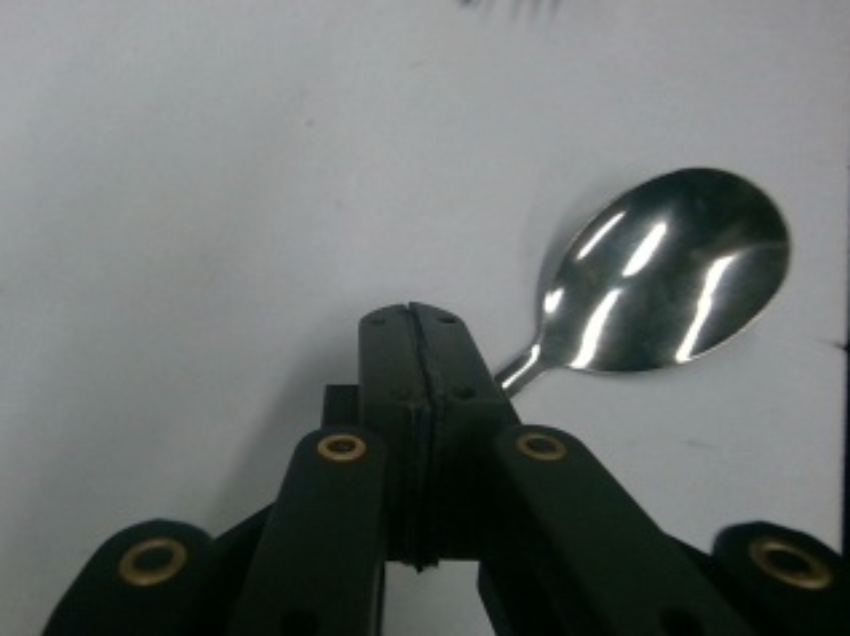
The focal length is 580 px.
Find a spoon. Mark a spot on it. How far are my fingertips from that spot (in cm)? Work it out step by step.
Where the fingertips would meet: at (402, 354), depth ≈ 11.4 cm
Spoon: at (669, 276), depth ≈ 11.9 cm
Forward = object depth - fingertip depth = 11.9 - 11.4 = 0.5 cm
Right of the fingertips ≈ 5.6 cm
Down from the fingertips ≈ -1.6 cm
Distance = √(forward² + right² + down²) = √(0.5² + 5.6² + (-1.6)²) = 5.8 cm
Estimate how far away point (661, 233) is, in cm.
12.0
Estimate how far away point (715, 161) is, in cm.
14.0
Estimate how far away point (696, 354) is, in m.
0.119
